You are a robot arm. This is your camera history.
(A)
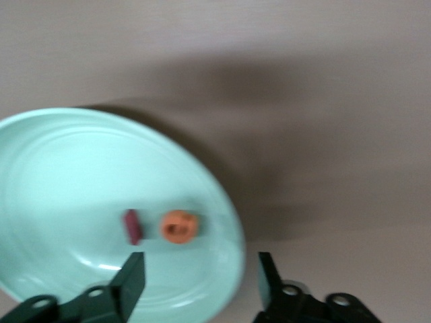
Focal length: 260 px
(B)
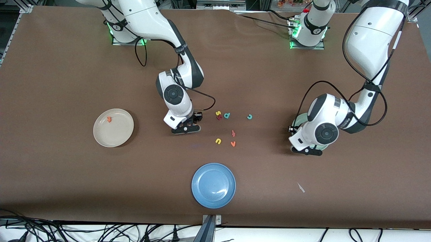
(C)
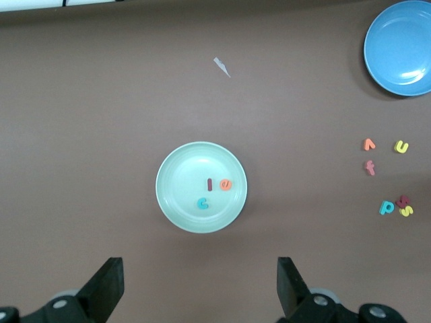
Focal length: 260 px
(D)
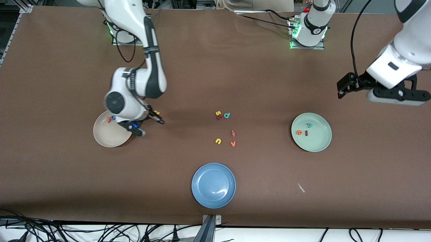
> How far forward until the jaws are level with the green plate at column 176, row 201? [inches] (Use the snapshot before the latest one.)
16.1 in
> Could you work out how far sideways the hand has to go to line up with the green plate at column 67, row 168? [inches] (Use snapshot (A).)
left 3.6 in
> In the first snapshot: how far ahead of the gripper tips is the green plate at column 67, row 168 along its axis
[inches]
0.6 in
